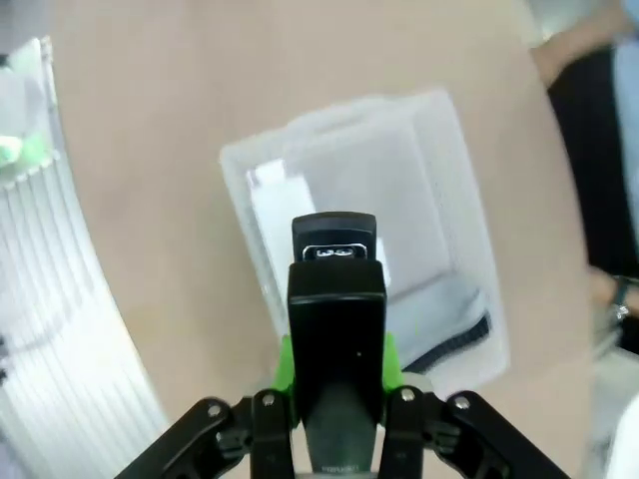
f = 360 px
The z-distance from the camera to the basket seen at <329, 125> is 11.9in.
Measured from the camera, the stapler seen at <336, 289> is 4.3in away.
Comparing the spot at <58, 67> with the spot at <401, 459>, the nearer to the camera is the spot at <401, 459>.
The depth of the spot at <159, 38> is 13.2in.
